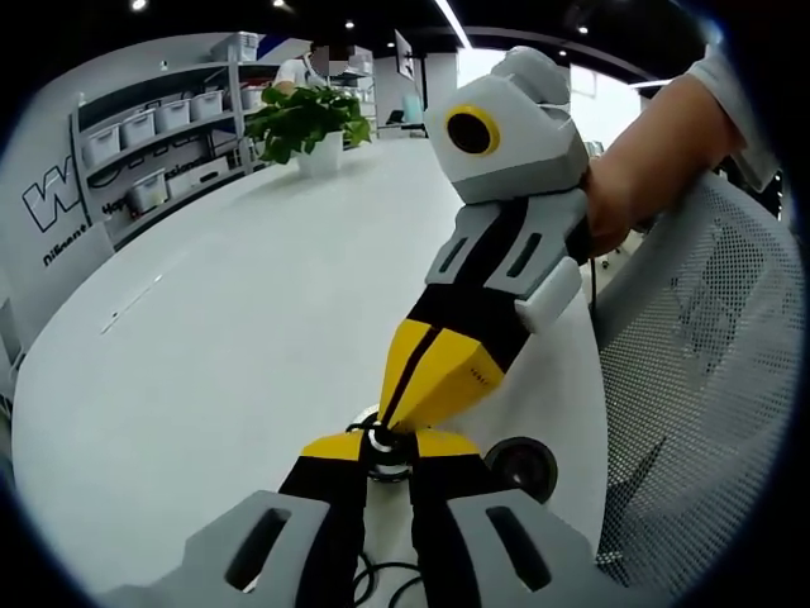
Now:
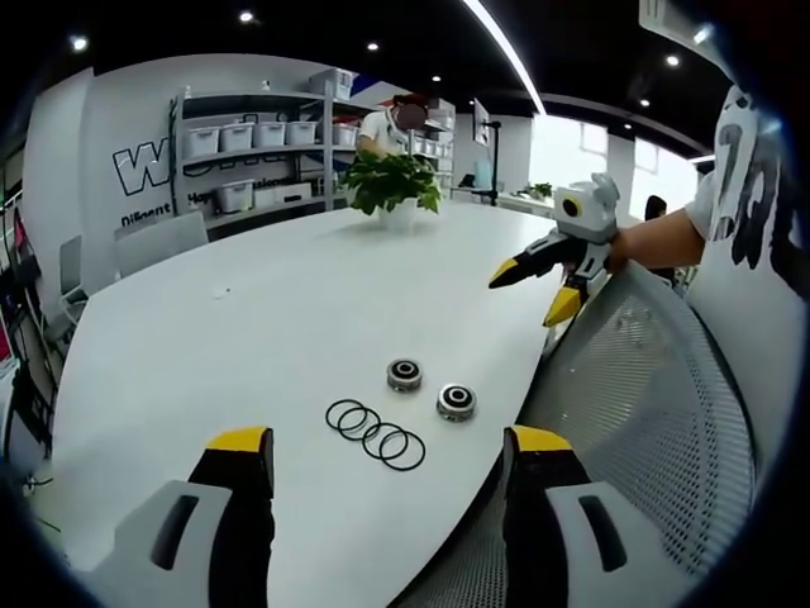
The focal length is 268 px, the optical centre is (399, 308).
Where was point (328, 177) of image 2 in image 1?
[243, 146]
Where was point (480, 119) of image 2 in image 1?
[403, 51]
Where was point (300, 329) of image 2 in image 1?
[189, 362]
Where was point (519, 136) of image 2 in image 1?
[444, 70]
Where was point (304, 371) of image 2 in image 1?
[202, 458]
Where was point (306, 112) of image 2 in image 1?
[212, 84]
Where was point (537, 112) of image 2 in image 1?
[462, 46]
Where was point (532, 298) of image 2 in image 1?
hidden
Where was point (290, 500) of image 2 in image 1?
out of view
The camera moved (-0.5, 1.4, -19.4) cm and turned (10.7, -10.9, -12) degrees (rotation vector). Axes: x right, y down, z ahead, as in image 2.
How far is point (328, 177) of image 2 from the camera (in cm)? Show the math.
In image 1: (243, 146)
Lens distortion: too large to triangulate
Depth ≈ 247.0 cm
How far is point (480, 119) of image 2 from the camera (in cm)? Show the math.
In image 1: (403, 51)
Lens distortion: too large to triangulate
Depth ≈ 168.7 cm
